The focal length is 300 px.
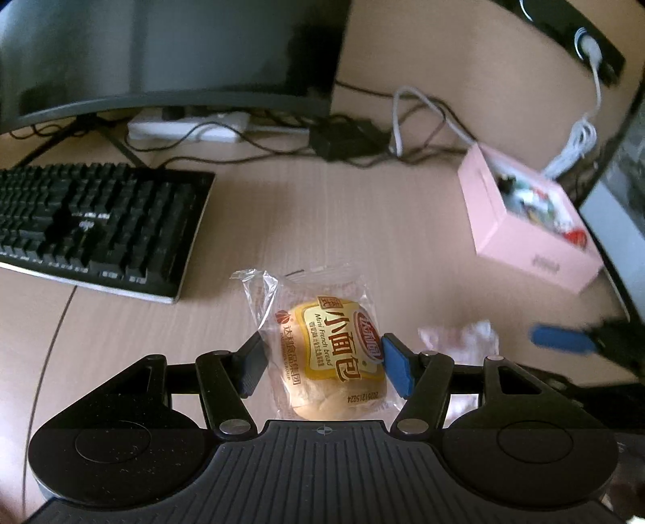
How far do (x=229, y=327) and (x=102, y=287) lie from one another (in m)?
0.112

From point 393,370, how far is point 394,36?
1.352 ft

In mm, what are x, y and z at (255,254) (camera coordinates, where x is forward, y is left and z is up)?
(262, 60, 11)

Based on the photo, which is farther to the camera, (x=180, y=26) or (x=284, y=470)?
(x=180, y=26)

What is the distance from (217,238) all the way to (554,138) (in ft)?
1.922

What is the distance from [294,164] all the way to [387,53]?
0.692 ft

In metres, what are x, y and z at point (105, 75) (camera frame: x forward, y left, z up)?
(0.210, 0.236, 0.207)

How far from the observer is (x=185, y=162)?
331mm

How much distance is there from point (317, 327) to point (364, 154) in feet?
1.069

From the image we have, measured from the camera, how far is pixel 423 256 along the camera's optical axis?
0.300 meters

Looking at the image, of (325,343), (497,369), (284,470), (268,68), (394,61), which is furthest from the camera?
(394,61)

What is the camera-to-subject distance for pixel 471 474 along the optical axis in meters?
0.042

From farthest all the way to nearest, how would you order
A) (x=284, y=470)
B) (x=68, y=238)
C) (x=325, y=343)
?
(x=68, y=238)
(x=325, y=343)
(x=284, y=470)

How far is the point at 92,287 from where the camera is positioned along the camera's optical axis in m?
0.193

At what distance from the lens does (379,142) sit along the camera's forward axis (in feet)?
1.259

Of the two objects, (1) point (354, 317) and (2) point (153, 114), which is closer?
(1) point (354, 317)

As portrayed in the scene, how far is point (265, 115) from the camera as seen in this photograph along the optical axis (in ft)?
1.321

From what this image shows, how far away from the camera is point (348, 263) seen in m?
0.274

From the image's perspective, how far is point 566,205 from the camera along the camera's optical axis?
370 millimetres

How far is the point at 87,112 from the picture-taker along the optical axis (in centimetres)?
23.5

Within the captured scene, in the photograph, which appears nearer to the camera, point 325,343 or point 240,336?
point 325,343

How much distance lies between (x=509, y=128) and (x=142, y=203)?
542 millimetres

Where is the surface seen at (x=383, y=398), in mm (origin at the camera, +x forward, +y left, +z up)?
(128, -28, -61)
